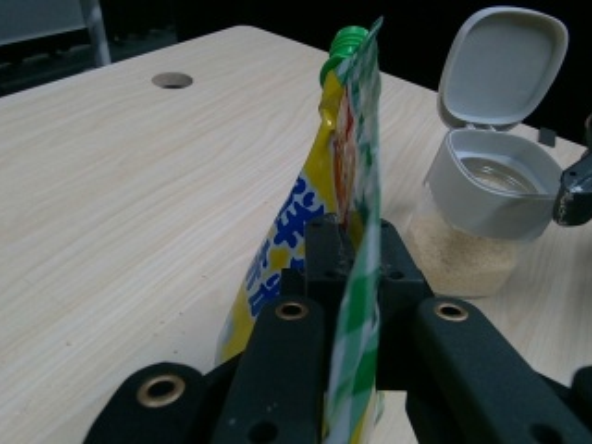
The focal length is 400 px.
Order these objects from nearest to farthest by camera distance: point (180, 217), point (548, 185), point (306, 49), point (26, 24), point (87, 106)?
point (548, 185)
point (180, 217)
point (87, 106)
point (306, 49)
point (26, 24)

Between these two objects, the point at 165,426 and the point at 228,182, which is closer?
the point at 165,426

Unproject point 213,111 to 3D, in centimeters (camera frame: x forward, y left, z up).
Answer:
(46.5, 9.4, 12.6)

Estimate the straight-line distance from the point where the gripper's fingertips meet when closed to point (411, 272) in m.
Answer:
0.033

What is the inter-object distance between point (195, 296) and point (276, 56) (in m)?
0.450

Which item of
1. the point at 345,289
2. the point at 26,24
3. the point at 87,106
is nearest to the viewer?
the point at 345,289

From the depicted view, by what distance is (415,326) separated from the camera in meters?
0.068

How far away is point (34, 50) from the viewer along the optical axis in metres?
2.024

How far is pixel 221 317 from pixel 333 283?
0.202m

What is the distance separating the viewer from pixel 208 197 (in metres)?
0.356

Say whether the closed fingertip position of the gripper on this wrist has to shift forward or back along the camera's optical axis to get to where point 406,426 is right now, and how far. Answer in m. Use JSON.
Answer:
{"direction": "forward", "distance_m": 0.115}

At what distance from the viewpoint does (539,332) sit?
286 millimetres

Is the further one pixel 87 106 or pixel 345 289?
pixel 87 106

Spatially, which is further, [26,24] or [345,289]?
[26,24]

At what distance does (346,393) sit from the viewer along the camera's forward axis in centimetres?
6.9

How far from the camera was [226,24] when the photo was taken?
1.595 metres

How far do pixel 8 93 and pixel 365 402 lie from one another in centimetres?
220.4

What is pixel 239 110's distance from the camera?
0.474 metres

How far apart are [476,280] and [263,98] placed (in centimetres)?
33.7

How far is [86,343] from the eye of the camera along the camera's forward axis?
244 millimetres

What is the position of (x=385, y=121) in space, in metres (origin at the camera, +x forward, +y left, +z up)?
(0.495, -0.112, 0.125)

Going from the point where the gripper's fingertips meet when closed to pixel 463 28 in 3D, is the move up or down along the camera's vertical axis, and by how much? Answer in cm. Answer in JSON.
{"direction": "up", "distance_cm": 13.1}

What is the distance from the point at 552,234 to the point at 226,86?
1.340 ft

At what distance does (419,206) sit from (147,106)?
0.324 meters

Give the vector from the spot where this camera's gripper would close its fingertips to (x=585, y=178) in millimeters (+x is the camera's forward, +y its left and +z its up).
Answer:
(70, -122, 28)

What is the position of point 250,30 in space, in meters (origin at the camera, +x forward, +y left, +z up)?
(0.676, 0.076, 0.322)

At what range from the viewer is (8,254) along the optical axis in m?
0.287
